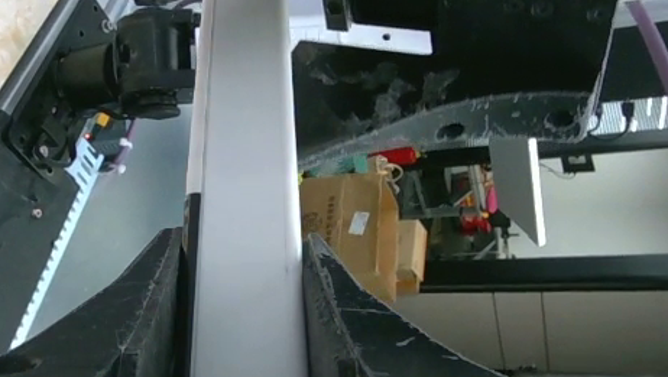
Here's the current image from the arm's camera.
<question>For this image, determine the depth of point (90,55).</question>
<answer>52 cm</answer>
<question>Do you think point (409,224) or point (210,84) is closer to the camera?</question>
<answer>point (210,84)</answer>
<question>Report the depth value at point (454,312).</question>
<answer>444 cm</answer>
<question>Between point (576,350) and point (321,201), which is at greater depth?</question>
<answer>point (576,350)</answer>
